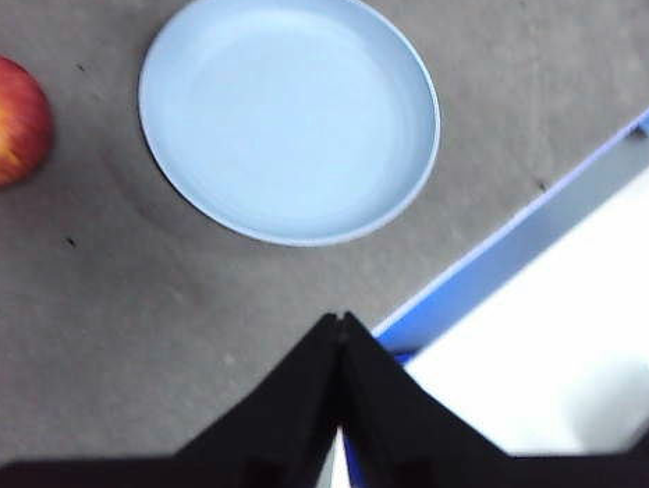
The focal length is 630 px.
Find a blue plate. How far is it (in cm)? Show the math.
Pixel: (288, 106)
Opposite edges: (141, 112), (438, 112)
Span in the image = 438 - 141 = 297 px
Actual span ≈ 19.8 cm
Depth = focal length · actual span / span in the image = 630 · 19.8 / 297 = 42.0 cm
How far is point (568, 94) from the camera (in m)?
0.49
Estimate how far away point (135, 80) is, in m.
0.43
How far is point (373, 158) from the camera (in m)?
0.44
